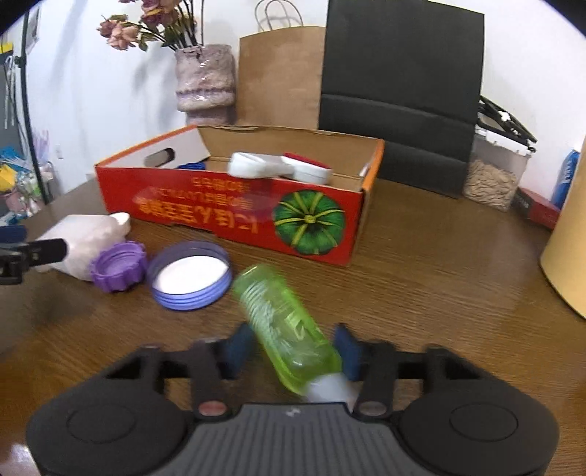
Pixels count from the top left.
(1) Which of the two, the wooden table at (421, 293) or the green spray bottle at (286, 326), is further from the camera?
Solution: The wooden table is deeper.
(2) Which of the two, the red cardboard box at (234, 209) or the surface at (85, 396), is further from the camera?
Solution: The red cardboard box at (234, 209) is deeper.
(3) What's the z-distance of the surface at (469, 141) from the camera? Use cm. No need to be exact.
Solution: It's about 32 centimetres away.
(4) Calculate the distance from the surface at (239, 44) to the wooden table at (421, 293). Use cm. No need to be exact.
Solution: 59 centimetres or so.
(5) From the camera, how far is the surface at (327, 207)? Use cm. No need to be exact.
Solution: About 20 centimetres from the camera.
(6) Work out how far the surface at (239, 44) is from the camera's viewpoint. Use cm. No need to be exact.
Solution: 43 centimetres.
